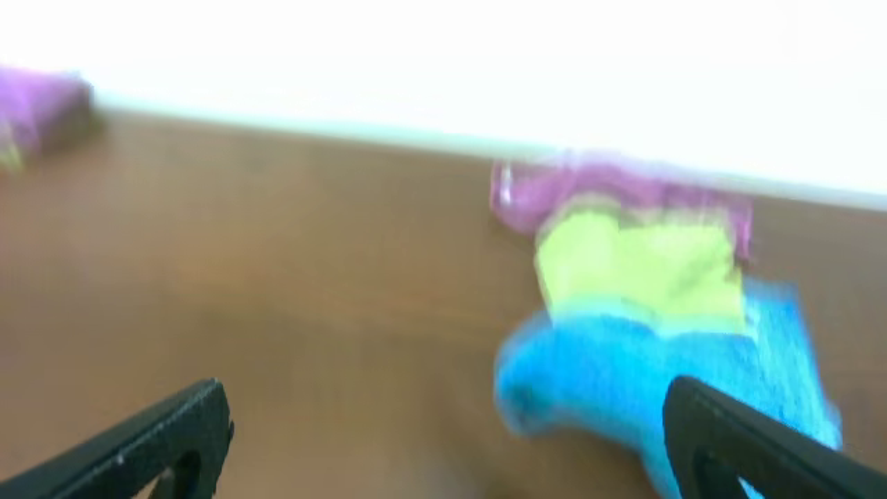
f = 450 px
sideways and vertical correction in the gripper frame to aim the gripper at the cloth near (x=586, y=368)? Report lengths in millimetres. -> You'd move 83 millimetres right and 97 millimetres down.
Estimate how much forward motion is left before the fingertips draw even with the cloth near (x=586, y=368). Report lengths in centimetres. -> Looks like 13.3 centimetres.
